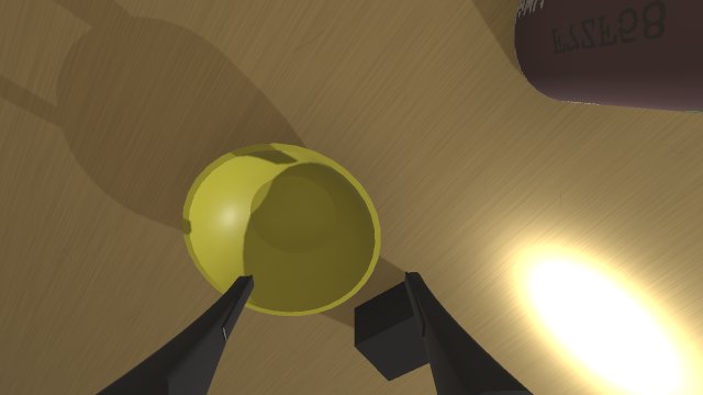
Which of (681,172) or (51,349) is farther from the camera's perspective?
(51,349)

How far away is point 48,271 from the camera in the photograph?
187 mm

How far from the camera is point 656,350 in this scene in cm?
21.3

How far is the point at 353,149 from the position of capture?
155mm

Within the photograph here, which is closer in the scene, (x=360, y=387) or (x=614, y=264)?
(x=614, y=264)

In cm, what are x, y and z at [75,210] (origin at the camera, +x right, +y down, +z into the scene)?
(-16.8, 0.8, 17.0)

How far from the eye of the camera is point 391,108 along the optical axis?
146 millimetres

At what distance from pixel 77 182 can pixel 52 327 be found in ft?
0.423

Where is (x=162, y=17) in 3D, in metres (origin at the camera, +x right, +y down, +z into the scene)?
(-0.089, -0.085, 0.131)

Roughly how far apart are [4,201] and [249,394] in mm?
215

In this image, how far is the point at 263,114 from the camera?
0.486 ft

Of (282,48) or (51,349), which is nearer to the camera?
(282,48)

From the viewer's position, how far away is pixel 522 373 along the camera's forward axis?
0.223 metres

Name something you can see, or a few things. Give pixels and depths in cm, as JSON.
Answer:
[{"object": "bowl", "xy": [282, 228], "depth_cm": 16.9}, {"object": "block", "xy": [390, 334], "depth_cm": 16.5}]

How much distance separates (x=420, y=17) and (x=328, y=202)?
10.4cm

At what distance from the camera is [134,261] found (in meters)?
0.184

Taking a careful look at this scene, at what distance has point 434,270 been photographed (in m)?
0.185

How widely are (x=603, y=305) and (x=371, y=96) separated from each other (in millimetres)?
217
